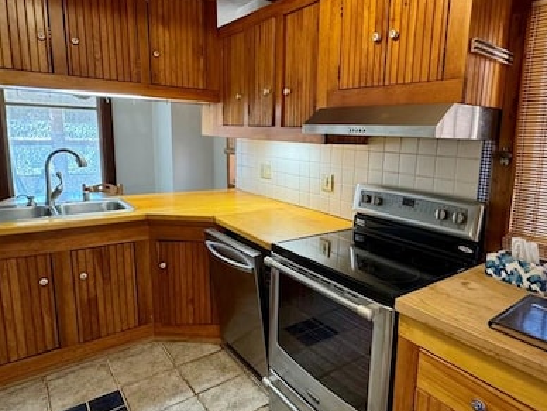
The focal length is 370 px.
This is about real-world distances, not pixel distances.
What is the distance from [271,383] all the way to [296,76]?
1629 millimetres

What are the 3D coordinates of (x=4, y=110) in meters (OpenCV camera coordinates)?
(-2.88, -1.05, 4.58)

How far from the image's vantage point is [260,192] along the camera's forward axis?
3.10 meters

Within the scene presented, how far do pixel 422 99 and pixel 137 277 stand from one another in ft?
6.81

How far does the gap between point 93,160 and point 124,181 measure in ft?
1.41

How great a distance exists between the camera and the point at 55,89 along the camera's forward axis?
2.37m

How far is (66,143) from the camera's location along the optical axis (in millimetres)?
4872

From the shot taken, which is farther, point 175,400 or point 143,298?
point 143,298

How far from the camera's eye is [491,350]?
91 centimetres

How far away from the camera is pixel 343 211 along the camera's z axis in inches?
89.5

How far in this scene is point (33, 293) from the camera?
2318mm

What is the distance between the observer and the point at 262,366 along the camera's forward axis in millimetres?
2086

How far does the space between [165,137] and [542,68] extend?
4.45 metres

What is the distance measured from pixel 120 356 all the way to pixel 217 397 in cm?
79

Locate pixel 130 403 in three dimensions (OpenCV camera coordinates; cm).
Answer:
(-72, 104, 214)

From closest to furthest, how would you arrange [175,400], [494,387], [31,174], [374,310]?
[494,387]
[374,310]
[175,400]
[31,174]

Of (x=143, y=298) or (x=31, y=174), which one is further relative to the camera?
(x=31, y=174)

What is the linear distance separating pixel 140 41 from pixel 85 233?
1.25 meters

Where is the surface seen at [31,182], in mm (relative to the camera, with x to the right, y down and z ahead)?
(-2762, -280, 4869)

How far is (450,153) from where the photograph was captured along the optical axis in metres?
1.59

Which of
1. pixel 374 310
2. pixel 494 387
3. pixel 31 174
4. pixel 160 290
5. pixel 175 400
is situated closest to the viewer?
pixel 494 387

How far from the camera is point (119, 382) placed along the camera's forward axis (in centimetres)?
232

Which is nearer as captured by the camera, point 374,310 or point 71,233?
point 374,310
